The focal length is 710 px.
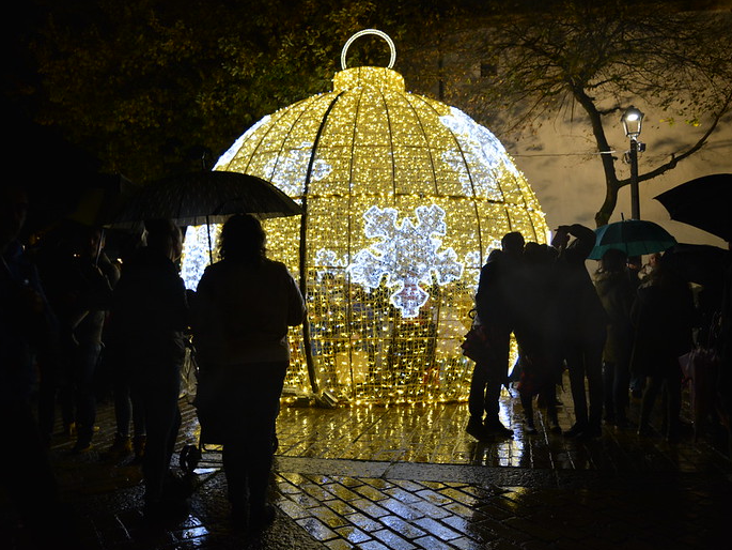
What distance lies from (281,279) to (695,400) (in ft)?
11.3

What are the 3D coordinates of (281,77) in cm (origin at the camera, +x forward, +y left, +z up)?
(1310, 155, 362)

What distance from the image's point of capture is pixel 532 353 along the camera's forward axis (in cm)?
659

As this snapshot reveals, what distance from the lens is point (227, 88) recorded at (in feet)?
44.1

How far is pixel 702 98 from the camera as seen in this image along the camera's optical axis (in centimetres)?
1621

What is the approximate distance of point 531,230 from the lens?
8630 millimetres

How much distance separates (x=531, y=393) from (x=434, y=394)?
1.74m

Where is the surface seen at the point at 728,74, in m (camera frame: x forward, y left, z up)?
(15.16, -7.84, 4.34)

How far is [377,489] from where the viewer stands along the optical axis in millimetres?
4923

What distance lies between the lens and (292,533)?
13.4 feet

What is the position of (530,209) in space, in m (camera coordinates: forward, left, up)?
(8.82, -2.06, 0.82)

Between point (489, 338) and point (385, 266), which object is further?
point (385, 266)

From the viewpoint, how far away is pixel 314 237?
7.97 m

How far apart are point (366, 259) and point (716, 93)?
1199 centimetres

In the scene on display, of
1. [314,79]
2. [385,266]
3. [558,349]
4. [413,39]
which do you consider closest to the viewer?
[558,349]

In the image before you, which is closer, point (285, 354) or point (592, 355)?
point (285, 354)

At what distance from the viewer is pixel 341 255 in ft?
25.9

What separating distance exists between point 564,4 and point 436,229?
9620 mm

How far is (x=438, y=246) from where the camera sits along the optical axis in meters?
7.96

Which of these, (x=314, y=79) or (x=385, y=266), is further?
(x=314, y=79)

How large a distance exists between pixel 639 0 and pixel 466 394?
37.7 ft

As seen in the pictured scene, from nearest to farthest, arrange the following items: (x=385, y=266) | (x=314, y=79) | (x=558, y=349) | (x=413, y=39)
1. (x=558, y=349)
2. (x=385, y=266)
3. (x=314, y=79)
4. (x=413, y=39)

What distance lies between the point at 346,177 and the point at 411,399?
2.64 metres
